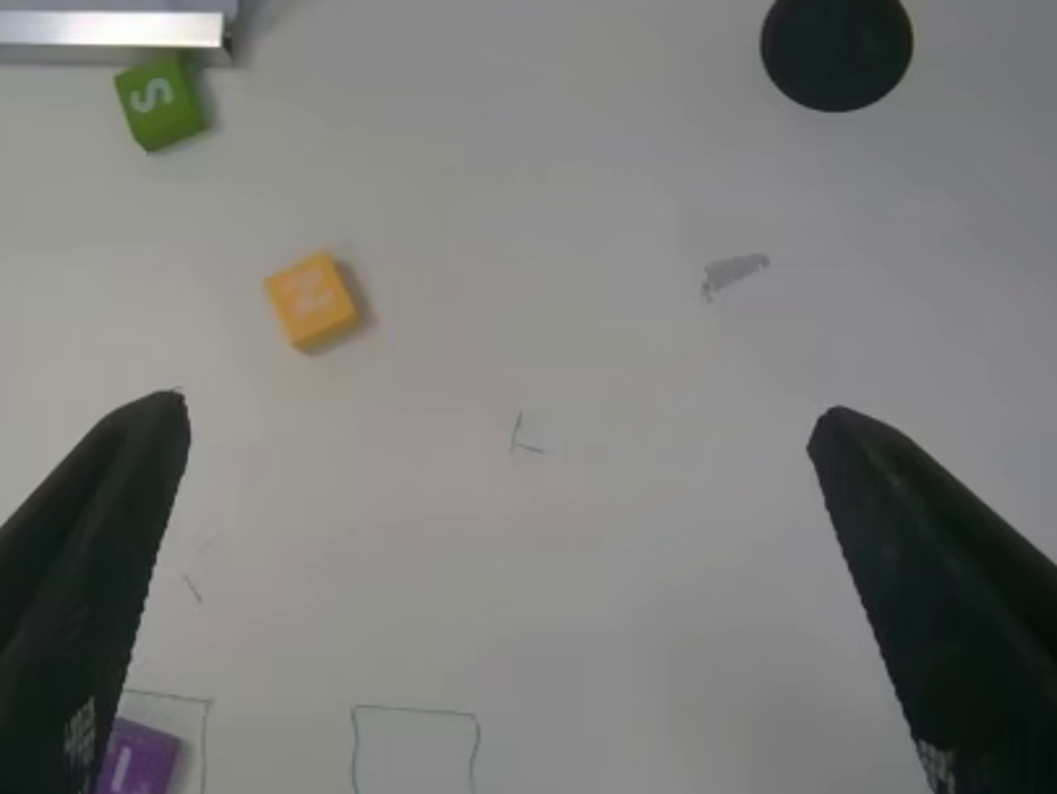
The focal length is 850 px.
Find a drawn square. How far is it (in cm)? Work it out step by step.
Location: (418, 743)
Edges: (353, 771), (473, 771)
Apparent span = 473 - 353 = 120 px
True span ≈ 4.7 cm
Distance = focal length * true span / apparent span = 850 * 4.7 / 120 = 33.3 cm
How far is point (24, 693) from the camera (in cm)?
7.8
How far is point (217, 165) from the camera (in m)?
0.362
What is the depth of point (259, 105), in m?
0.363
